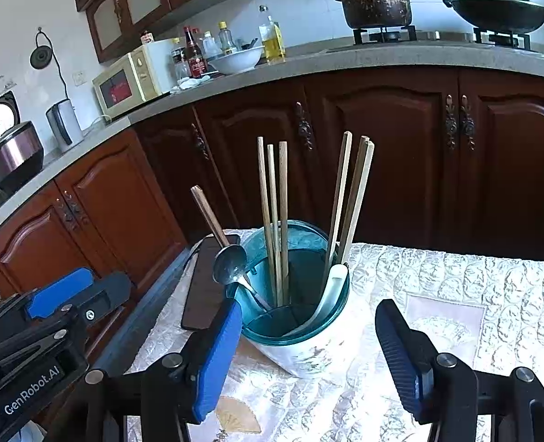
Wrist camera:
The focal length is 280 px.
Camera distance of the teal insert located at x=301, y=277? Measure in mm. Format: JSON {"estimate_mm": 292}
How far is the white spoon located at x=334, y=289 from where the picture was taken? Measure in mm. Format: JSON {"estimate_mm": 219}
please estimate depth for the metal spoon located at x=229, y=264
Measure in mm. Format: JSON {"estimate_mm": 257}
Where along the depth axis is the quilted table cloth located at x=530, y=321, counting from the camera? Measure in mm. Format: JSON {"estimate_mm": 204}
